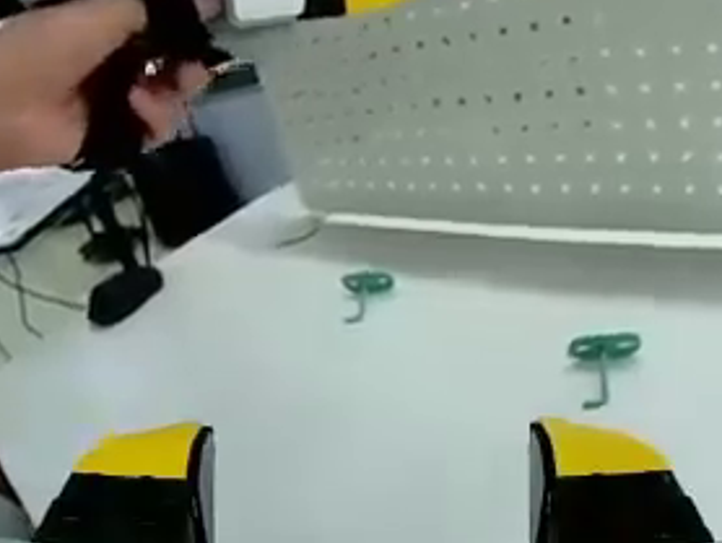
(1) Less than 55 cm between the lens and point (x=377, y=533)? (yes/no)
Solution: Yes.
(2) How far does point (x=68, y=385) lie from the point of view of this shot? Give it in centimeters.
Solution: 45.6 cm.
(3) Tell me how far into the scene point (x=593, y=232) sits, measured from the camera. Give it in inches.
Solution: 16.6 in.
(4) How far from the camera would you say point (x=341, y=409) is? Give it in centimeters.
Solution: 34.9 cm.
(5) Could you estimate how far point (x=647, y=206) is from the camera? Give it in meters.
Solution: 0.373 m.
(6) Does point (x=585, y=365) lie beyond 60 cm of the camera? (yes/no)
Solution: No.
